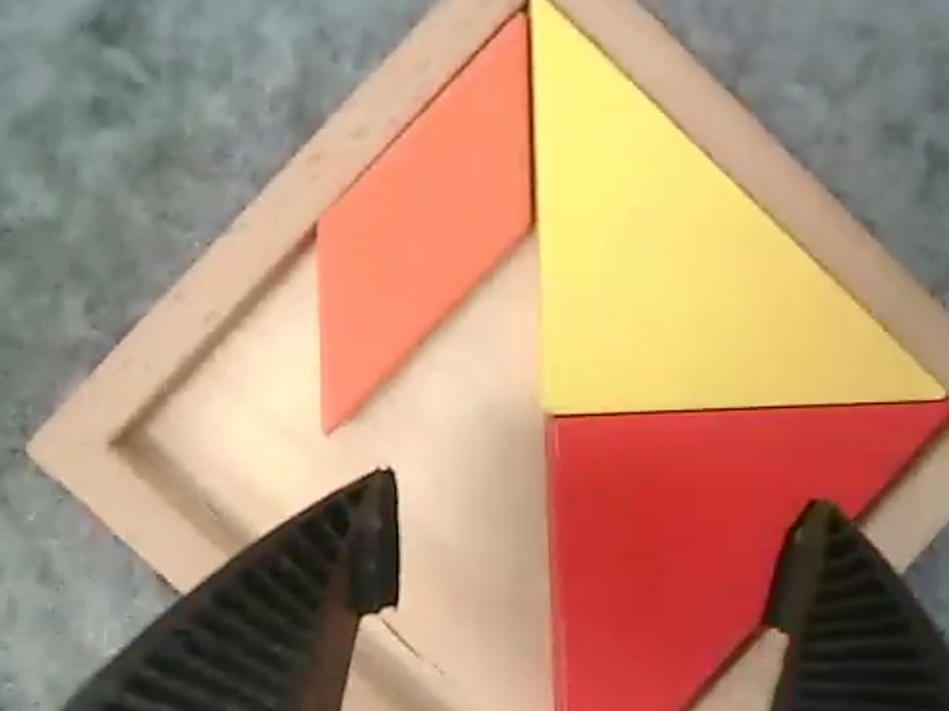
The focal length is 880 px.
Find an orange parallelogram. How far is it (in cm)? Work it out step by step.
Pixel: (416, 227)
Edge pixels: (369, 169), (483, 278)
Span in pixels = √((483 − 369)² + (278 − 169)²) = 158 px
True span ≈ 2.7 cm
Distance = focal length × true span / span in pixels = 880 × 2.7 / 158 = 15.0 cm
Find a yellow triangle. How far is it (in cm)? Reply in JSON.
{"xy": [680, 266], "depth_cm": 15.0}
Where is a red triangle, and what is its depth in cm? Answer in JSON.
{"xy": [680, 520], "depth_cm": 15.0}
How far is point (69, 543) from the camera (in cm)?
15.5
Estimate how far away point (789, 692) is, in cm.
8.7
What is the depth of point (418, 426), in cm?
15.6
